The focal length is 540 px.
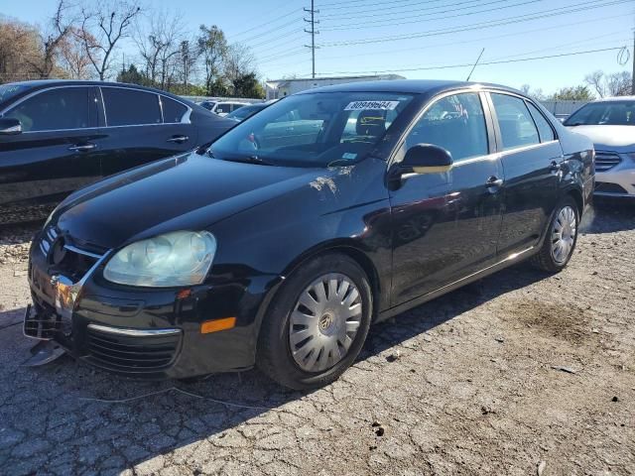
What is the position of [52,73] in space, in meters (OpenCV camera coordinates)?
(-16.60, -10.27, 33.69)

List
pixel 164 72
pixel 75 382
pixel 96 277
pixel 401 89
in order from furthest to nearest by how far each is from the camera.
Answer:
1. pixel 164 72
2. pixel 401 89
3. pixel 75 382
4. pixel 96 277

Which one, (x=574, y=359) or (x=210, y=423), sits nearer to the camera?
(x=210, y=423)

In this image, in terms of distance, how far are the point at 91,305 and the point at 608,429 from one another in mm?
2527

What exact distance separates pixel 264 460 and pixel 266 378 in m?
0.70

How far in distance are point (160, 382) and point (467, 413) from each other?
163cm

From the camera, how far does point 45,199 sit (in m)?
5.29

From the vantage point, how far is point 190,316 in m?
2.38

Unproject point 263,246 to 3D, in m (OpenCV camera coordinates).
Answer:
(-0.25, 0.04, 2.51)

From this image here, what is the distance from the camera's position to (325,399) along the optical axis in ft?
9.30

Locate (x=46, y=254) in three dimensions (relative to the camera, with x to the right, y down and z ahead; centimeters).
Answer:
(-142, 9, 283)

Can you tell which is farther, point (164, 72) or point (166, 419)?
point (164, 72)

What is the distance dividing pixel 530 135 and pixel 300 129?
1.94 meters

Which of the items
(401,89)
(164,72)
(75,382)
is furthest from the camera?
(164,72)

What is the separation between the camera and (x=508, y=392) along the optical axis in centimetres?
294

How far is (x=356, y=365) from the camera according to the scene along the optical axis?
318cm

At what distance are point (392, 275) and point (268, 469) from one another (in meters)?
1.28

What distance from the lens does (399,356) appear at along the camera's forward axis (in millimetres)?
3305

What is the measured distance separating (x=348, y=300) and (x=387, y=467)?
2.84ft

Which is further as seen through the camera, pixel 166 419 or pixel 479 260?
pixel 479 260

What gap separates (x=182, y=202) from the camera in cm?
271

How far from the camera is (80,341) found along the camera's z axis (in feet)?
8.21

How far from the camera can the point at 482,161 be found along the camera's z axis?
12.1 ft
